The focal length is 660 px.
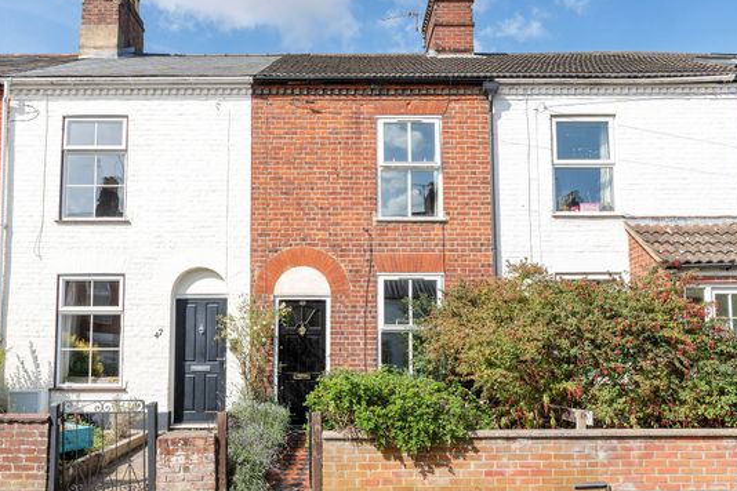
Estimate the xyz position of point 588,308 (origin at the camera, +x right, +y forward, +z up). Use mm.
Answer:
(2620, 7893, -746)

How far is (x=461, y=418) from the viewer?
280 inches

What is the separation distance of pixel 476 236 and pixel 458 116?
84.6 inches

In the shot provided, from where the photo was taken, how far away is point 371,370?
10854 millimetres

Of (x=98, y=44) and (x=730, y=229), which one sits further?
(x=98, y=44)

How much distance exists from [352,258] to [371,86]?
3041 millimetres

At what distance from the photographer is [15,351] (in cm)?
1100

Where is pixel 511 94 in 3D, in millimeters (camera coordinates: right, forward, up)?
(2537, 11738, 2683)

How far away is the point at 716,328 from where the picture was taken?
7.92 m

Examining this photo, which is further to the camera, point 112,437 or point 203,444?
point 112,437

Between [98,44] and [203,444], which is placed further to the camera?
[98,44]

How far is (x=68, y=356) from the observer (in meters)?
11.1

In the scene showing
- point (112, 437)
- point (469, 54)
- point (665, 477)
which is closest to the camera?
point (665, 477)

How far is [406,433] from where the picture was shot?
690cm

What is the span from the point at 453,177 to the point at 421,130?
1031 millimetres

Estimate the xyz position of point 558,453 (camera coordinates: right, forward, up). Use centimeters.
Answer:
(201, 703, -219)

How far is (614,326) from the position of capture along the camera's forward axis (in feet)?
24.9

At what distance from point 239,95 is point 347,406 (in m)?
6.54

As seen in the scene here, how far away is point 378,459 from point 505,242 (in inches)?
211

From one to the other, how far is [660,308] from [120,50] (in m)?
12.4

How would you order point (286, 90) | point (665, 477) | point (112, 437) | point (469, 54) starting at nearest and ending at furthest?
point (665, 477) < point (112, 437) < point (286, 90) < point (469, 54)

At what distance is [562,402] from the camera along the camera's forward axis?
794 cm

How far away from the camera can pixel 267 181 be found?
37.3 ft
